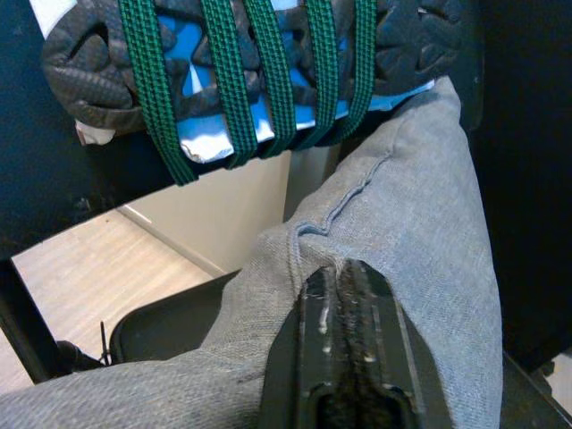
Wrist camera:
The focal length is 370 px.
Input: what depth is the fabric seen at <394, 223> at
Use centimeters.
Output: 15.0 centimeters or so.
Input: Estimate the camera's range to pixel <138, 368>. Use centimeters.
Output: 7.7 centimeters from the camera.
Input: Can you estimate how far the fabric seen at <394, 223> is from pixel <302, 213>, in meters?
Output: Straight line: 0.039 meters.
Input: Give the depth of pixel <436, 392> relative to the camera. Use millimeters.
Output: 65 millimeters from the camera.
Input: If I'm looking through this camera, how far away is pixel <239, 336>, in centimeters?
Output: About 10.7 centimeters from the camera.
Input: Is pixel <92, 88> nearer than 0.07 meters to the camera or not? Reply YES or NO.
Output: NO
